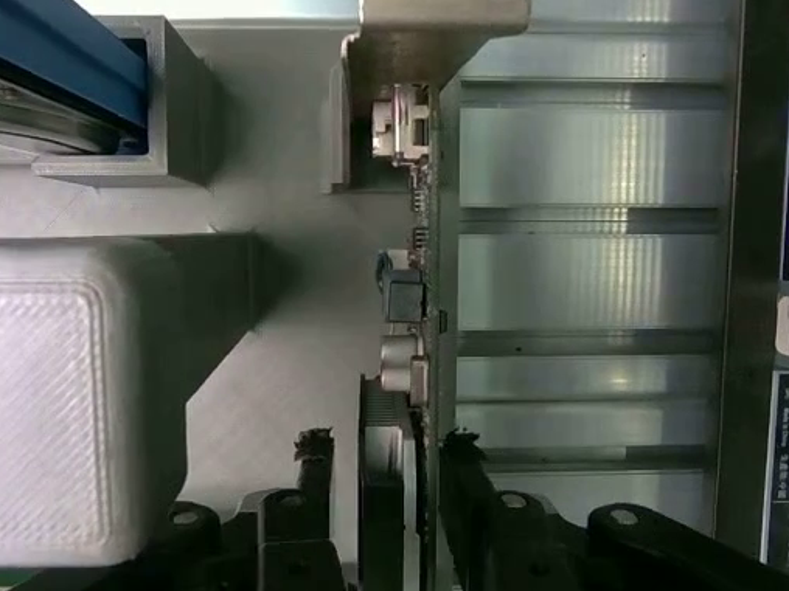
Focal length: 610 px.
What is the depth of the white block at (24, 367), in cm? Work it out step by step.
Real size ≈ 2.8 cm
Edge pixels: (24, 241), (24, 565)
Size in the image = 565 − 241 = 324 px
Distance = focal length × real size / size in the image = 610 × 2.8 / 324 = 5.3 cm
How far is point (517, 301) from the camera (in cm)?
19.8
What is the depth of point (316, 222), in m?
0.19
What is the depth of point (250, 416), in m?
0.20
